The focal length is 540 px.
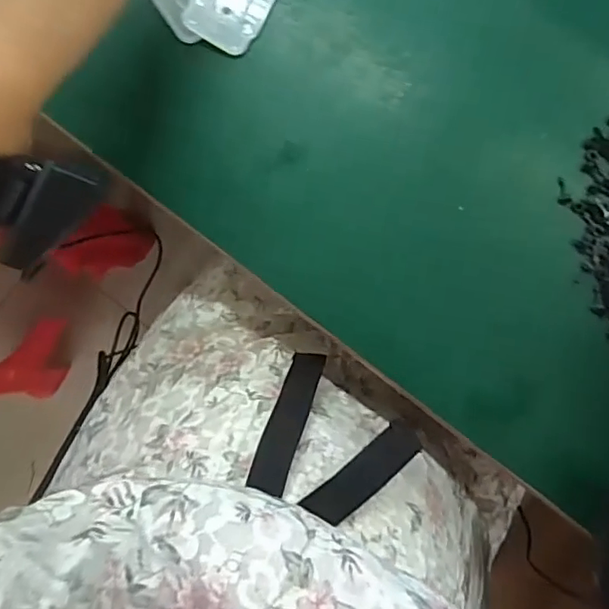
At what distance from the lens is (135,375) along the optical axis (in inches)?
18.21

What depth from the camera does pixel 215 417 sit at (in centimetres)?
38.3

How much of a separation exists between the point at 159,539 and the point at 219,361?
0.195 metres

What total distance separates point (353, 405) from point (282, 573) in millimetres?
174

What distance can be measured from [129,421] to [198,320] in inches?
3.49

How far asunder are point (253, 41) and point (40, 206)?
6.37 inches

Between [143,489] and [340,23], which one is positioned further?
[340,23]

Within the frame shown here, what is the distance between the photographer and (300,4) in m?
0.329

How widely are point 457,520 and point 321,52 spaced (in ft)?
1.111

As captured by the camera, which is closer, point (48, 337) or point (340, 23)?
point (340, 23)

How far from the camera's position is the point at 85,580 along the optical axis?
0.648 ft

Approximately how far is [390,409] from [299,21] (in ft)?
0.969

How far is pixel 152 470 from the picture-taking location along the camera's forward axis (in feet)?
1.205

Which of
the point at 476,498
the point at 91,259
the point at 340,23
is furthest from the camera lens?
the point at 91,259

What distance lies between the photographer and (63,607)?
186 millimetres

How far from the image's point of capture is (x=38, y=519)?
0.225 meters

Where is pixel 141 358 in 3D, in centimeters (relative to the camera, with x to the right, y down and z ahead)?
(-13.0, 4.1, 46.4)

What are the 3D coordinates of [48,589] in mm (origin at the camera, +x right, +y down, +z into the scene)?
(-77, 86, 188)

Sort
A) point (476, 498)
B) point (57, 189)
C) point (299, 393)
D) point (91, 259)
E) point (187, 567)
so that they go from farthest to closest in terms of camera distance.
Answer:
1. point (91, 259)
2. point (476, 498)
3. point (299, 393)
4. point (57, 189)
5. point (187, 567)

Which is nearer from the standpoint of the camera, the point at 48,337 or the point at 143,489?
the point at 143,489

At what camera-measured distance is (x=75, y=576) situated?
0.647 feet

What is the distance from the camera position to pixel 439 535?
37.5 cm

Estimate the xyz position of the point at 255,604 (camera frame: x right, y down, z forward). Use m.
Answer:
(-0.018, 0.119, 0.238)
